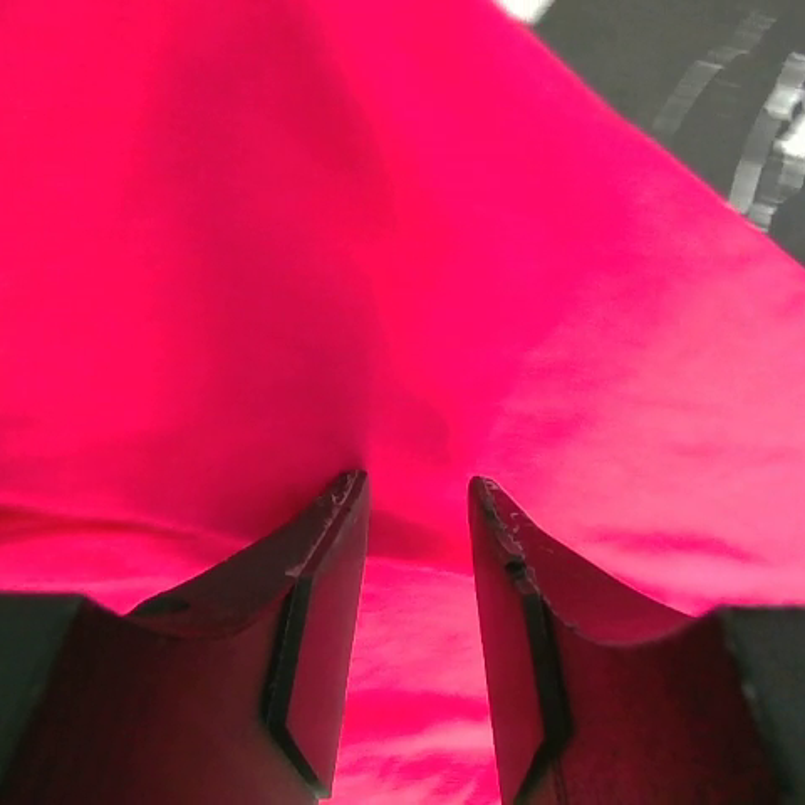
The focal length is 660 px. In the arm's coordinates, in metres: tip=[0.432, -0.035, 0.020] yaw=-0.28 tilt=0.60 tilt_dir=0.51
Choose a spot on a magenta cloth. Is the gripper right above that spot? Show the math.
Magenta cloth: pixel (223, 252)
Going straight down, the gripper lands at: (396, 473)
Gap right in the image ≈ -0.033 m
Gap up in the image ≈ 0.055 m
Image right, in the arm's axes = (cos(yaw), sin(yaw)) = (cos(-0.28), sin(-0.28)) = (0.961, -0.276)
Image up, in the arm's axes = (-sin(yaw), cos(yaw)) = (0.276, 0.961)
Move = gap right × image right + gap up × image up = -0.033 × (0.961, -0.276) + 0.055 × (0.276, 0.961) = (-0.017, 0.062) m
Goal = tip + move = (0.432, -0.035) + (-0.017, 0.062) = (0.415, 0.027) m
Distance to move = √((-0.017)² + 0.062²) = 0.064 m
Lined up (within 0.02 m)? 0.064 ≥ 0.02, so no
